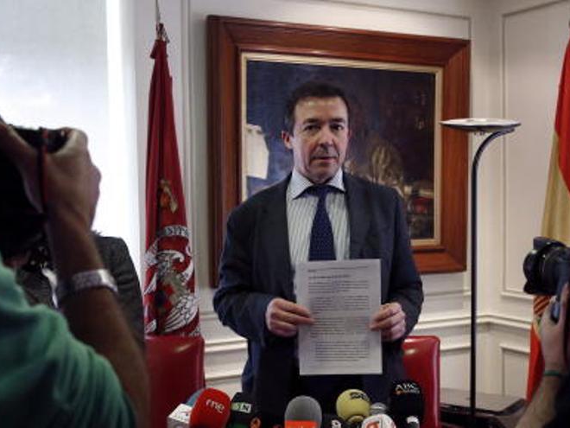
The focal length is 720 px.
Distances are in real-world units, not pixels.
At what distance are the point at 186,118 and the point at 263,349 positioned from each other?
5.03 feet

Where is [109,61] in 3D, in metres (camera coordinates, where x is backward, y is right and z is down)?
(-3.45, -0.84, -0.73)

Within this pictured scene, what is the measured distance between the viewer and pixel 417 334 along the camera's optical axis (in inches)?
160

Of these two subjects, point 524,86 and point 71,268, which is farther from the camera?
point 524,86

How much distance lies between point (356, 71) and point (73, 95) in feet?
4.75

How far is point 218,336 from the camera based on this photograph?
3.56m

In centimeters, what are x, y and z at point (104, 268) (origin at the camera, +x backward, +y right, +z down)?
(-80, -20, 6)

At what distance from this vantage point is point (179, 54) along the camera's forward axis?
11.1ft

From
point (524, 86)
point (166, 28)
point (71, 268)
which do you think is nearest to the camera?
point (71, 268)

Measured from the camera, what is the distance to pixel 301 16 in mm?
3701

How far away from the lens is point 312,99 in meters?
2.42

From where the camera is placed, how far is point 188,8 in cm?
341

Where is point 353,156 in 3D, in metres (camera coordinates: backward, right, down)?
(-3.82, 0.36, -0.31)

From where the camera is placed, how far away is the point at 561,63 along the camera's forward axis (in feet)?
12.6

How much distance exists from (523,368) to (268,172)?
1.90 meters

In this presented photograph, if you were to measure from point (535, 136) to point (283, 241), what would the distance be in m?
2.29

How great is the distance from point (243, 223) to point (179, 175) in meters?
0.89

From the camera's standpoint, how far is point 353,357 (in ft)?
6.81

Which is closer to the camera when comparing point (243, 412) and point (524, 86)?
point (243, 412)

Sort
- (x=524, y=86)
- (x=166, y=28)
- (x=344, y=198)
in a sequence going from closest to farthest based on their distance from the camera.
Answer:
(x=344, y=198)
(x=166, y=28)
(x=524, y=86)

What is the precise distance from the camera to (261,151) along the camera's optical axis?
3.57 metres

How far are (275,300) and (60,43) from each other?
6.09ft

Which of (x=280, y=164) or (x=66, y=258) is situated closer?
(x=66, y=258)
